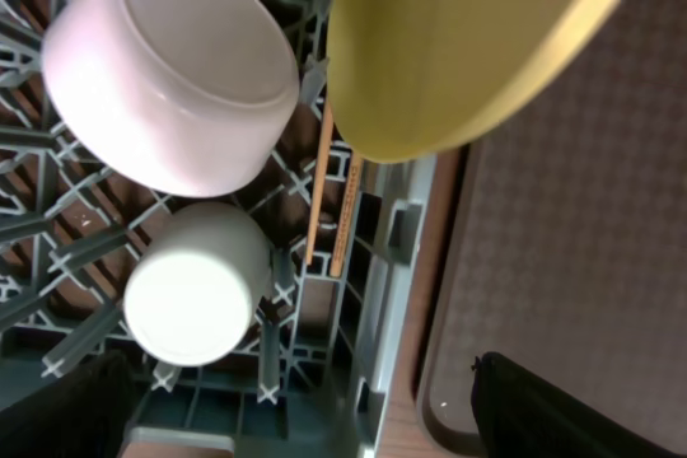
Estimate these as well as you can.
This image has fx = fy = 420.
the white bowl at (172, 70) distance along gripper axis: 9 cm.
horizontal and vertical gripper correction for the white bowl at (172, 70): Left 5 cm, then up 6 cm.
